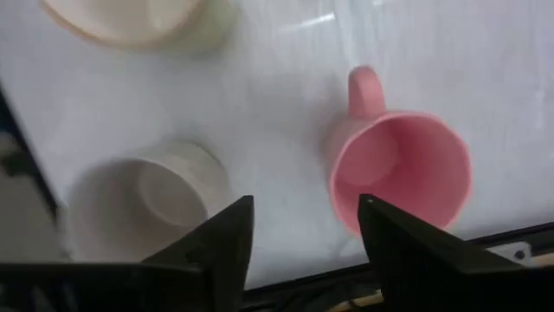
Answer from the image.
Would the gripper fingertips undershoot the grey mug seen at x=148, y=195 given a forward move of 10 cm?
yes
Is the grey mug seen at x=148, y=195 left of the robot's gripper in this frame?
yes
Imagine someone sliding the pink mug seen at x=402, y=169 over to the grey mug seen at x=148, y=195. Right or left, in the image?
left
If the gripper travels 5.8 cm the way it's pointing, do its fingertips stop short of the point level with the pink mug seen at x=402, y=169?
yes
